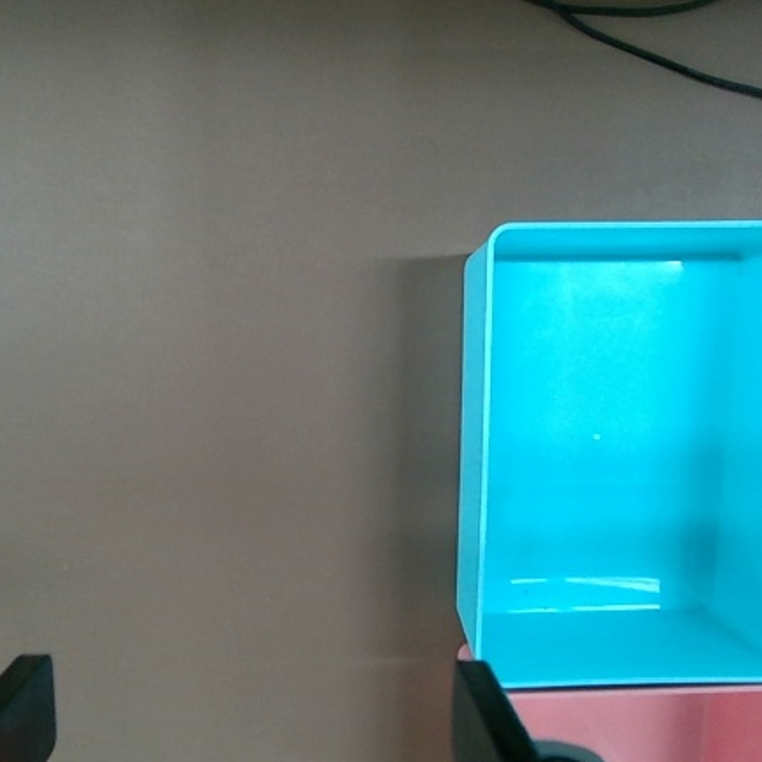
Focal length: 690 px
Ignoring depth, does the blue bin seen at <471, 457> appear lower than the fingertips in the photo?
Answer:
No.
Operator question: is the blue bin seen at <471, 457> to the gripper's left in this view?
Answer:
no
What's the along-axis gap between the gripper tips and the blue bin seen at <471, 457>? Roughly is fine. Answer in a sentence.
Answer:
Only counting the approach direction, the blue bin seen at <471, 457> is forward of the fingertip plane by 13 in.
